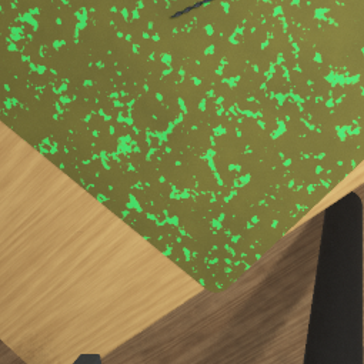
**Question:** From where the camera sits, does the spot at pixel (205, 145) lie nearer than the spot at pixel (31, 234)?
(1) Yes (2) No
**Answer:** 1

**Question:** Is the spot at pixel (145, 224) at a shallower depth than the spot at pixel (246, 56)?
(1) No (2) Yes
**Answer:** 1

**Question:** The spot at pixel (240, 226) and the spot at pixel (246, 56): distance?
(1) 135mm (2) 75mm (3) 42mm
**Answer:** 1

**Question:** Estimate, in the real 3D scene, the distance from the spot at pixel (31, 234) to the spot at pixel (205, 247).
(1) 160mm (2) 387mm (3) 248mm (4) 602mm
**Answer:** 1

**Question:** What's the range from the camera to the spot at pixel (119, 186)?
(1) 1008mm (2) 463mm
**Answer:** 2

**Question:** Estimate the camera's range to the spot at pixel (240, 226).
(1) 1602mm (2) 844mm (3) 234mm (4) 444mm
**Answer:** 4

